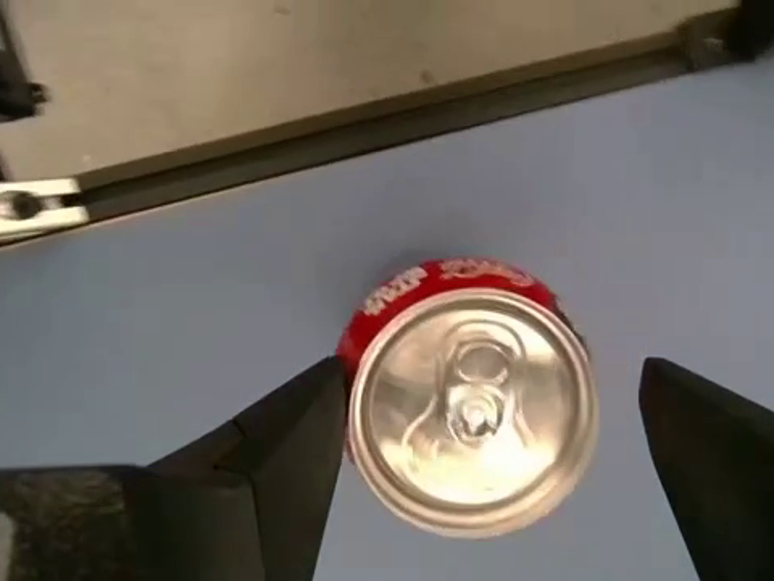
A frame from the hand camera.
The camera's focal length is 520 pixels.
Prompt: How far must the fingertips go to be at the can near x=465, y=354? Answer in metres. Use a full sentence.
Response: From the end effector fingertips to the can near x=465, y=354 it is 0.013 m.

